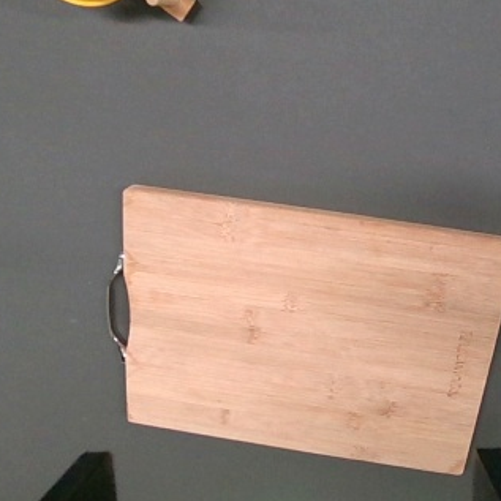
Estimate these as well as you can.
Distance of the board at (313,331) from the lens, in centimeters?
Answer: 54.2 centimeters
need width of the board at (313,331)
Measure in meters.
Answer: 0.328 meters
